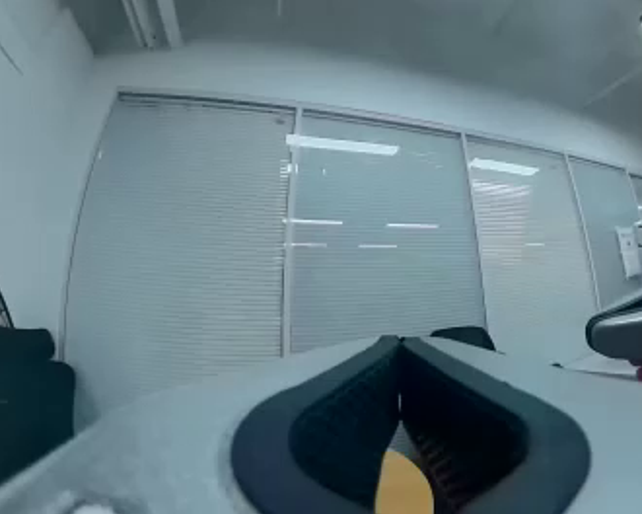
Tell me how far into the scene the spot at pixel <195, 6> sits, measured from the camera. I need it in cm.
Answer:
168.1cm or so.
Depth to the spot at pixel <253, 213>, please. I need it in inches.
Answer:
59.7in, roughly.
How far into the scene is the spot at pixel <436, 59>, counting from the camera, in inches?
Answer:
It's roughly 71.7in from the lens.
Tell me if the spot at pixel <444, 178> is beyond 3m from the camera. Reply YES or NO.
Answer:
NO.
